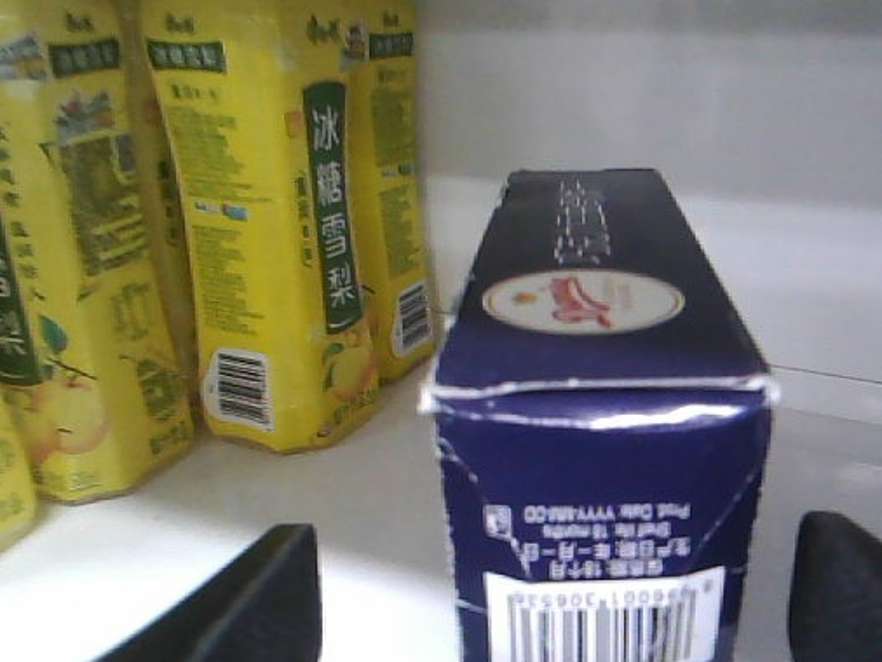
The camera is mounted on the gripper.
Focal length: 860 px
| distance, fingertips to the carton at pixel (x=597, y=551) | 1.6 cm. |
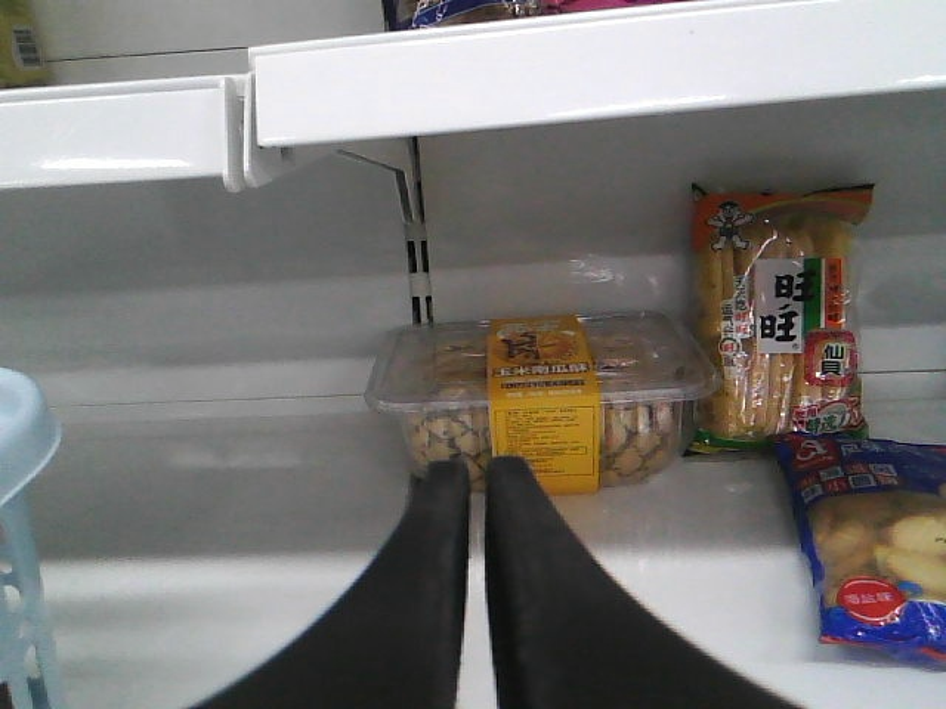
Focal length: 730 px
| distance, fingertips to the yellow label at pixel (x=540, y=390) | 36.1 cm. |
